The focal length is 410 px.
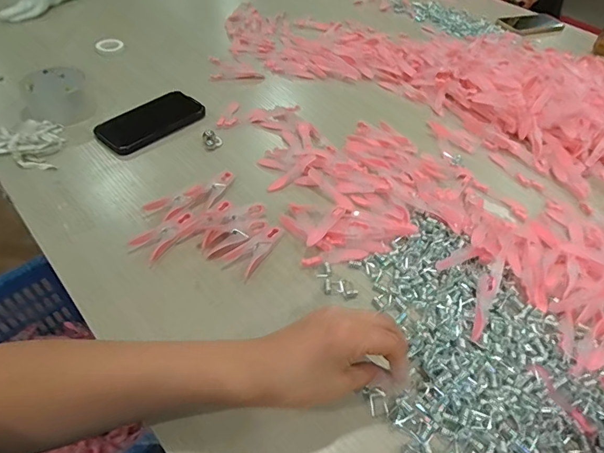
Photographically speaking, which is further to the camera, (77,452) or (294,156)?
(77,452)

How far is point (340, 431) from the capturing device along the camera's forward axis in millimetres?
340

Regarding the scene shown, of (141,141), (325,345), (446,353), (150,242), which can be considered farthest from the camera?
(141,141)

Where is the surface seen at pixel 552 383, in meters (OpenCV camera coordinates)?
(0.223, 0.140, 0.365)

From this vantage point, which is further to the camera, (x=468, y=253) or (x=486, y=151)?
(x=486, y=151)

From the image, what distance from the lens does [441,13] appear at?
94.7 cm

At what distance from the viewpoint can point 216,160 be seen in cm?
55.2

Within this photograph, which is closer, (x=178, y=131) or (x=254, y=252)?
(x=254, y=252)

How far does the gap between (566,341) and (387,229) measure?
0.661 feet

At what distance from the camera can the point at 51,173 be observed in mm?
503

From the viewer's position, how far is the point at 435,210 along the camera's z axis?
1.630 feet

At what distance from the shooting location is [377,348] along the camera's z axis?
0.978ft

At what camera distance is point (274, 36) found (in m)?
0.798

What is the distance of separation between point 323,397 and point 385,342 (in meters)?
0.060

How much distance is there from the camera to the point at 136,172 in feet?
1.712

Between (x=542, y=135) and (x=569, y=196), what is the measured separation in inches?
4.52

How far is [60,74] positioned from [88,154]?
0.150 metres

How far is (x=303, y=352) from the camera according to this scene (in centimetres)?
29.2

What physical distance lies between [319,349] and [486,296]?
0.690 feet

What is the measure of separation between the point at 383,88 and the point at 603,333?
18.96 inches

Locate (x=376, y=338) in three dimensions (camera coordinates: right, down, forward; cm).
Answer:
(5.4, 8.2, 29.8)

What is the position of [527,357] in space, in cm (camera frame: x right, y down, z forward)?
(21.0, 12.2, 38.1)

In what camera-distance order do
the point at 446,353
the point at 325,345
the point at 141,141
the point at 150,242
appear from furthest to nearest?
the point at 141,141
the point at 150,242
the point at 446,353
the point at 325,345
